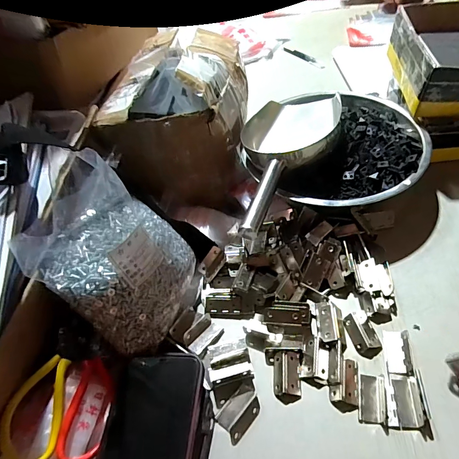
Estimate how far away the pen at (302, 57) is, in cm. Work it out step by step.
Edge pixels: (283, 47), (324, 66)
Real size across the line of sight: about 10.2 cm
Apparent size = sqrt((324 - 283)^2 + (66 - 47)^2) = 45 px
Focal length: about 350 px
Distance = focal length * real size / apparent size = 350 * 10.2 / 45 = 79.3 cm
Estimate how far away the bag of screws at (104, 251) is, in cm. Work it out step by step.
Edge pixels: (51, 206), (180, 312)
Real size across the line of sight: about 17.2 cm
Apparent size = sqrt((180 - 51)^2 + (312 - 206)^2) = 167 px
Distance = focal length * real size / apparent size = 350 * 17.2 / 167 = 36.0 cm
